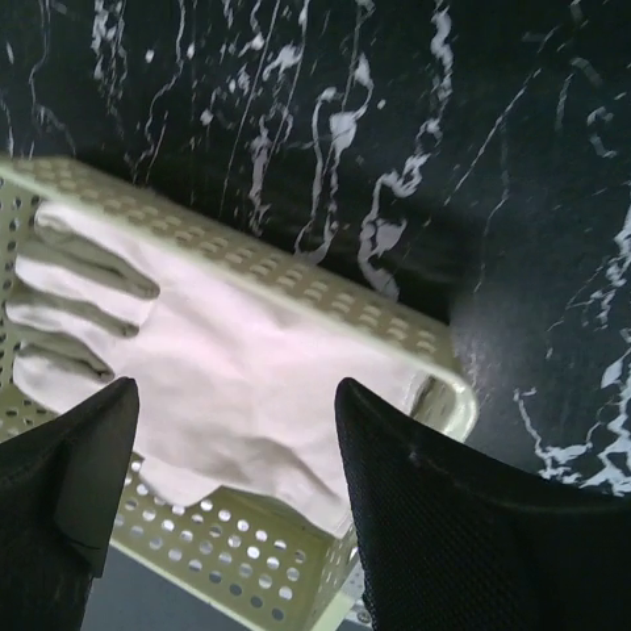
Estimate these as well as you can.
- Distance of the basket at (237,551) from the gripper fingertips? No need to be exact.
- 24 cm from the fingertips.
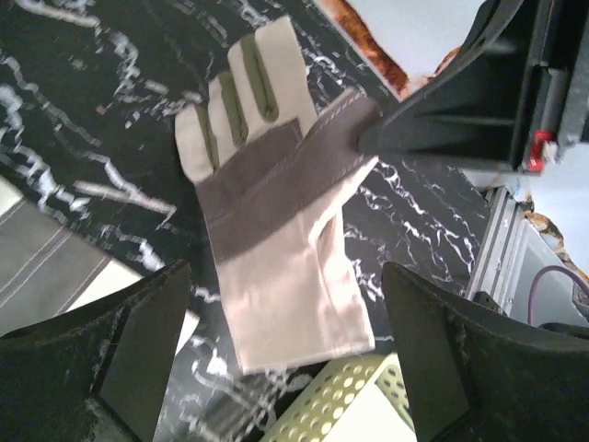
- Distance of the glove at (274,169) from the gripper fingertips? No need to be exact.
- 11 cm from the fingertips.
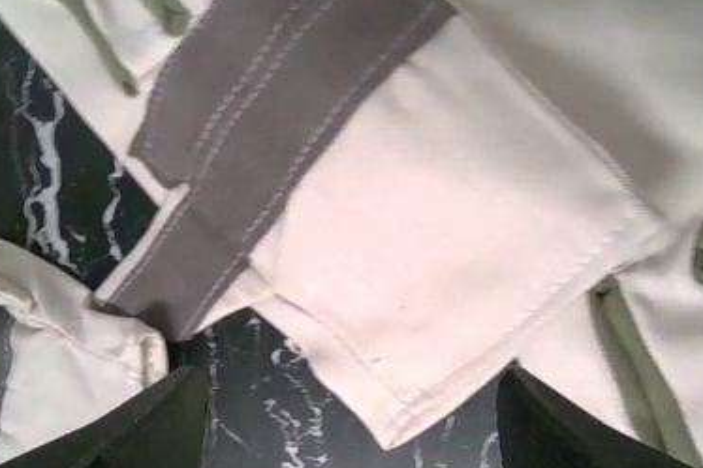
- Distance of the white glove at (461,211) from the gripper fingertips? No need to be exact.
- 10 cm from the fingertips.
